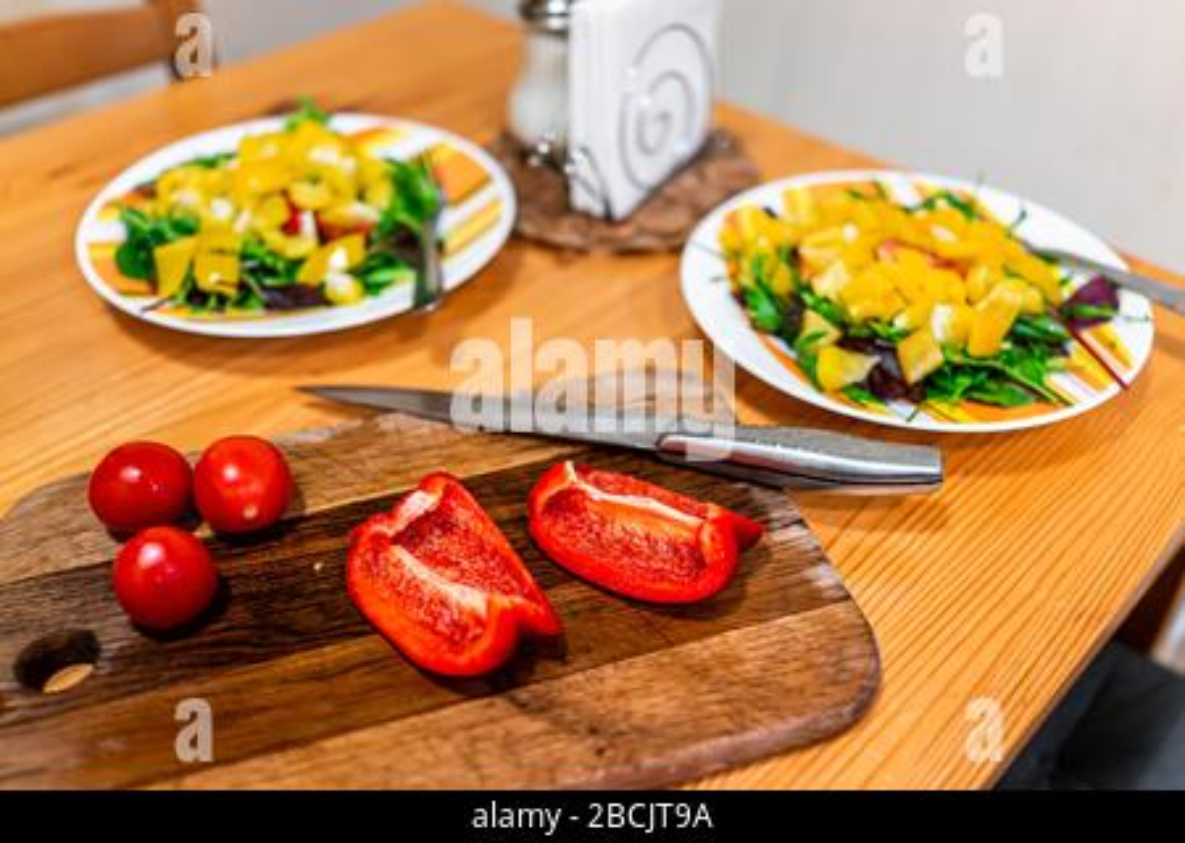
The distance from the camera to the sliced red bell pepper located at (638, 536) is 0.613 metres.
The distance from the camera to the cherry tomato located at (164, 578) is 0.571 metres.
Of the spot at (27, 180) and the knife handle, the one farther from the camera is the spot at (27, 180).
